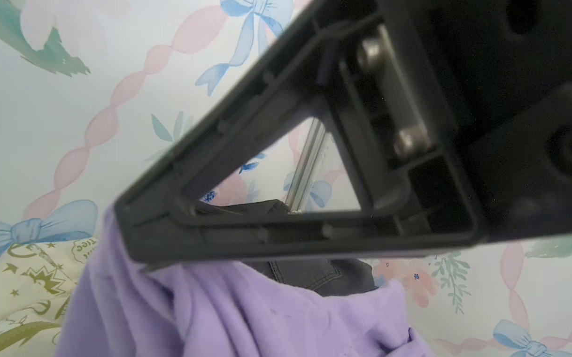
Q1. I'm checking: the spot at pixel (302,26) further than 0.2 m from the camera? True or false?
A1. false

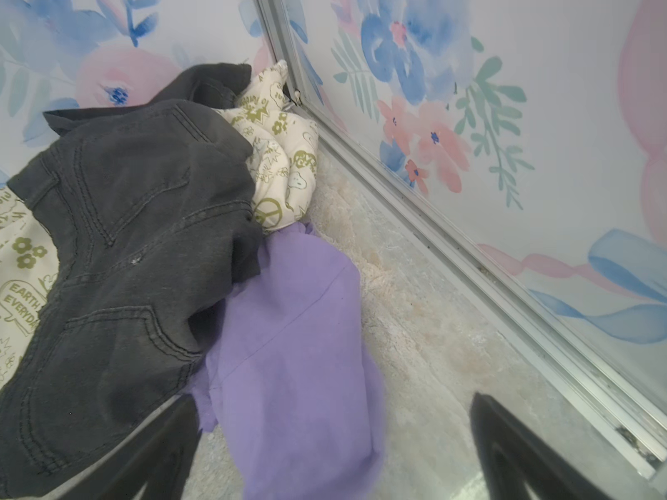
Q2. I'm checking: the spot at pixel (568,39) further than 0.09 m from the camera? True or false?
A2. true

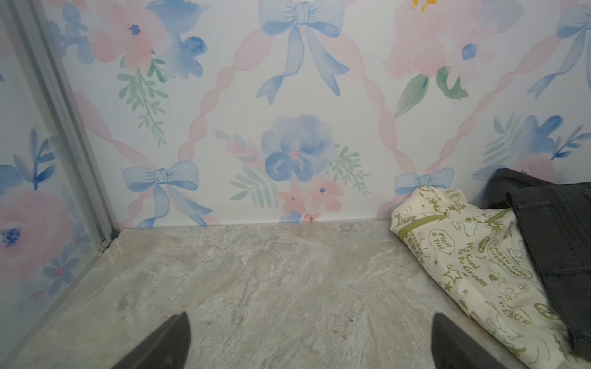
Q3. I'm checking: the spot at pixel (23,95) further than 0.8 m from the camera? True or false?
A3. false

